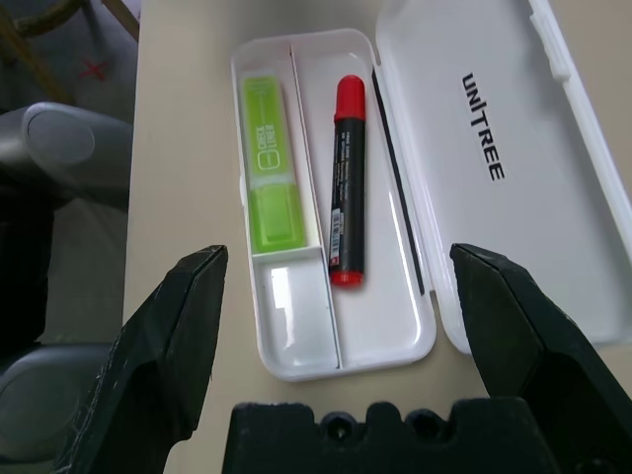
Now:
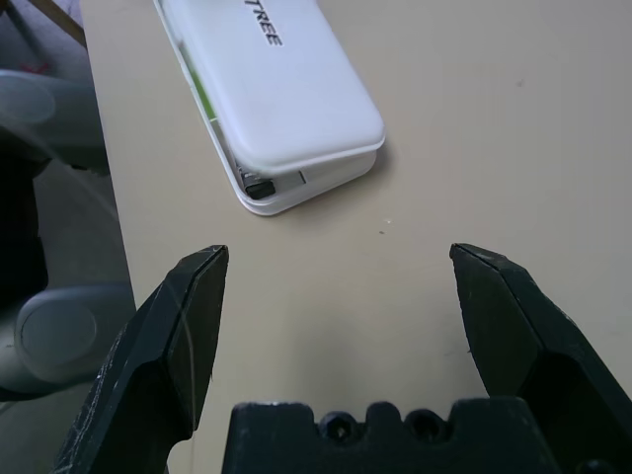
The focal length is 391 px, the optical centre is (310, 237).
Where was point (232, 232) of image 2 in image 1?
[243, 393]
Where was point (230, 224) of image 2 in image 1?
[243, 382]
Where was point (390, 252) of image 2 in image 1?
hidden
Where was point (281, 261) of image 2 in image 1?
hidden
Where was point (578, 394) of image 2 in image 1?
on the gripper
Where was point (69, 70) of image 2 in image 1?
[125, 72]
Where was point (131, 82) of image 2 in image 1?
[170, 184]
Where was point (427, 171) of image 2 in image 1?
hidden
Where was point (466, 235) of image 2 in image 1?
hidden
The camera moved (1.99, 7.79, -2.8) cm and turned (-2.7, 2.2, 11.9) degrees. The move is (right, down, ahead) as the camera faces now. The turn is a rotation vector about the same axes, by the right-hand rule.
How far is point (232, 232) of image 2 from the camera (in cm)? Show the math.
Same point in image 1: (243, 393)
Lens distortion: small
Corrected for the turn = (243, 393) rotated by (2.7, -2.2, -11.9) degrees = (260, 385)
Disparity in y = 385 - 232 = 153 px
Pixels from centre = 385 - 237 = 148 px
Depth = (focal length × move down - pixels from centre × move ahead) / disparity = (391 × 7.79 - 148 × (-2.8)) / 153 = (3045.89 - (-414.4)) / 153 = 3460.29 / 153 = 22.6 cm
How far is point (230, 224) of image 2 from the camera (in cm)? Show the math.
Same point in image 1: (243, 382)
Lens distortion: small
Corrected for the turn = (243, 382) rotated by (2.7, -2.2, -11.9) degrees = (258, 374)
Disparity in y = 374 - 224 = 150 px
Pixels from centre = 374 - 237 = 137 px
Depth = (focal length × move down - pixels from centre × move ahead) / disparity = (391 × 7.79 - 137 × (-2.8)) / 150 = (3045.89 - (-383.6)) / 150 = 3429.49 / 150 = 22.9 cm
